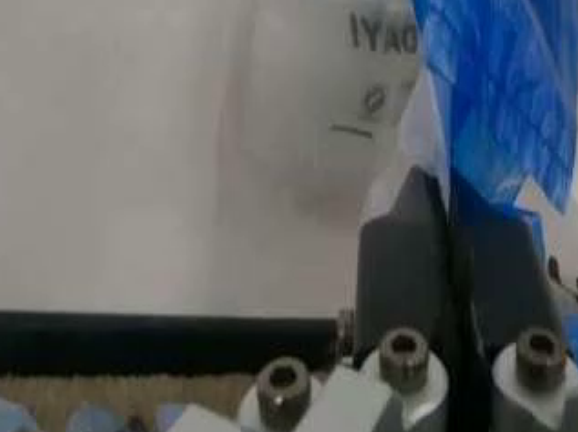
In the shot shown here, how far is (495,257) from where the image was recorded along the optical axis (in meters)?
0.10

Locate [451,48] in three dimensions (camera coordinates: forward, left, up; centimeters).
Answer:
(11.5, -3.3, 2.5)

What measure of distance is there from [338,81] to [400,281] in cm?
28.3

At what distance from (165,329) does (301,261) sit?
12.1 cm

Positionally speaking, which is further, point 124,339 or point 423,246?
point 124,339

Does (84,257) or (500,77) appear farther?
(84,257)

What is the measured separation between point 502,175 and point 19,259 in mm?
415

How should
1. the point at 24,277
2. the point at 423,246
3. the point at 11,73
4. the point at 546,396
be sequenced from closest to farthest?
the point at 546,396 < the point at 423,246 < the point at 11,73 < the point at 24,277

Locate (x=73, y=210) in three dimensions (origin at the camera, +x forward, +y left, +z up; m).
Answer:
(0.449, 0.150, 0.003)

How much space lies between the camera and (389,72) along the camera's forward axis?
0.37 meters

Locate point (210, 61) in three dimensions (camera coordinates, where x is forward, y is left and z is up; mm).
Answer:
(410, 50, 79)

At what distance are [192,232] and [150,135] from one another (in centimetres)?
7.3

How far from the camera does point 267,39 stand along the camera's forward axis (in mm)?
364

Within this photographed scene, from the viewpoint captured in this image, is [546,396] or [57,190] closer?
[546,396]

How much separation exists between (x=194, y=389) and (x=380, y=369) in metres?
0.47

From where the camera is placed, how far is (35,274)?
0.47 m

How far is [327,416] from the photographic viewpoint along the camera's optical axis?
0.07 metres

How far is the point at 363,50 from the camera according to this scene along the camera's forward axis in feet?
1.19

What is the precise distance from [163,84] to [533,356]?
14.36 inches

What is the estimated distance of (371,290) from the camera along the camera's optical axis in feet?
0.32

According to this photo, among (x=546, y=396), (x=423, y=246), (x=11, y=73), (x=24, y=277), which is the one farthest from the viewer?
(x=24, y=277)

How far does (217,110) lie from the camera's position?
0.43 metres

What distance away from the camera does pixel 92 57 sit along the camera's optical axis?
0.40 meters
